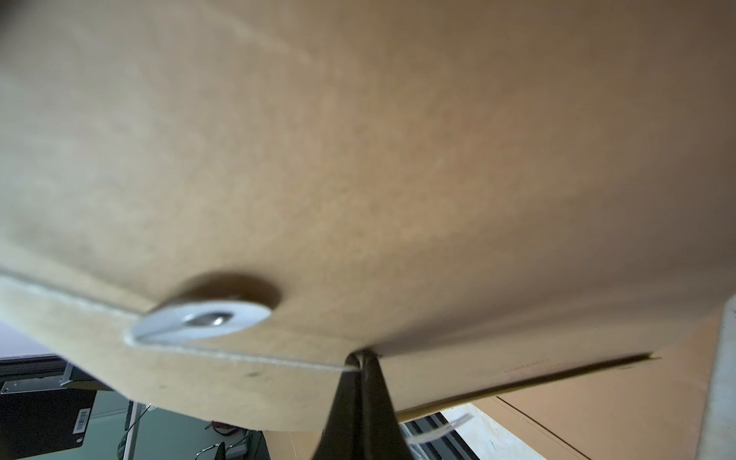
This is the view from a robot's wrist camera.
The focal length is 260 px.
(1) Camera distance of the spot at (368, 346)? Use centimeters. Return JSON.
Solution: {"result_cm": 9.1}
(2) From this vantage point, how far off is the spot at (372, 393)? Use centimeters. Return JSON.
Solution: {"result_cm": 7.2}
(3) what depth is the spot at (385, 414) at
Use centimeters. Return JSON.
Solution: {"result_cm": 6.6}
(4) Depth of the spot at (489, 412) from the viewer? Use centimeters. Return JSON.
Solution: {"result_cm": 33.4}
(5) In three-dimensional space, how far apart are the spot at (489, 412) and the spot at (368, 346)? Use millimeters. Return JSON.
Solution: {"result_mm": 350}
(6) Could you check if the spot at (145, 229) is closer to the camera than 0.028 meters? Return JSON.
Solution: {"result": false}
